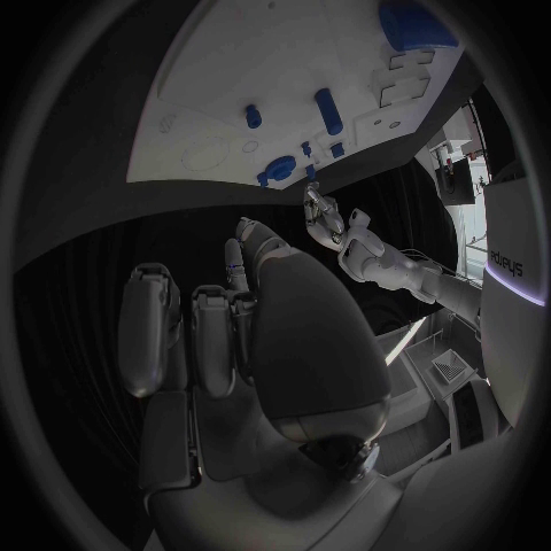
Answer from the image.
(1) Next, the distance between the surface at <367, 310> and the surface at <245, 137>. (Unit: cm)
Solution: Approx. 122.0 cm
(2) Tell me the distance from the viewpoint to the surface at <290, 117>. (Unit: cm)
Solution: Approx. 13.3 cm
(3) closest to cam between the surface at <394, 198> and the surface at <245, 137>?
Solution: The surface at <245, 137>
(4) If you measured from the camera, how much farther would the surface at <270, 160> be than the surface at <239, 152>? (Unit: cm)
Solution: Approx. 5.3 cm
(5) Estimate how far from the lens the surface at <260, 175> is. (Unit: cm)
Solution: Approx. 27.7 cm
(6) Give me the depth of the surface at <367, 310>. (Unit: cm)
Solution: Approx. 103.9 cm
